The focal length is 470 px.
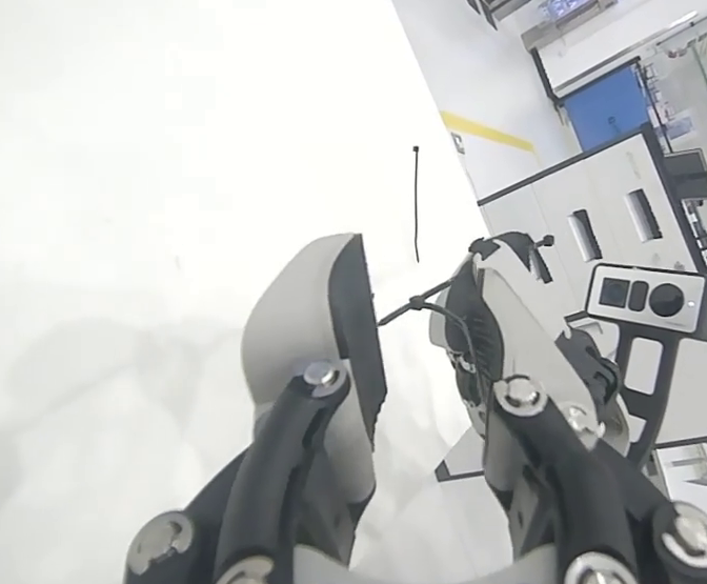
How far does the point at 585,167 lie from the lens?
843mm

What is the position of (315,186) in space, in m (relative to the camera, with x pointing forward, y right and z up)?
(0.338, -0.024, 0.078)

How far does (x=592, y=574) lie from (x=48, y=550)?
0.600 ft

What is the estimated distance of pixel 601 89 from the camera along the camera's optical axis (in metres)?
2.733

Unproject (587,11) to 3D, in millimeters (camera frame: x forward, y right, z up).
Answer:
(2598, 1481, 1774)

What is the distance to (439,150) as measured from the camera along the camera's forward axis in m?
0.491

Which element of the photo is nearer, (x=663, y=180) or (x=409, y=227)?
(x=409, y=227)

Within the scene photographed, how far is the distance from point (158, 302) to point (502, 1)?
306.6 cm

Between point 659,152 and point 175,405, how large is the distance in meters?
0.894

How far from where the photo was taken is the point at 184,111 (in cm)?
26.7

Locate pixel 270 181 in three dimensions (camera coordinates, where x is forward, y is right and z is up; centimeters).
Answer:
(30.6, -5.0, 7.4)

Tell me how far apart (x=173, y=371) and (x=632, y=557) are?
0.201m

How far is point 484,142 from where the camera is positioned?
80.52 inches

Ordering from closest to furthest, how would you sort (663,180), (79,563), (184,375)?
1. (79,563)
2. (184,375)
3. (663,180)

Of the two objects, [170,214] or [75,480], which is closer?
[75,480]

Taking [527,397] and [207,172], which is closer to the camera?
[527,397]

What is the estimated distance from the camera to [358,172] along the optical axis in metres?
0.384

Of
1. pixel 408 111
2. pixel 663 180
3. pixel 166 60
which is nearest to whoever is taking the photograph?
pixel 166 60

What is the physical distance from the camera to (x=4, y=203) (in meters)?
0.192

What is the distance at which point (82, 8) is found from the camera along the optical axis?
0.764ft

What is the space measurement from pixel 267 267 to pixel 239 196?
0.045 metres

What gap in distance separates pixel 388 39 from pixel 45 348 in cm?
44.8

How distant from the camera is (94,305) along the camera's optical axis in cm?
20.8
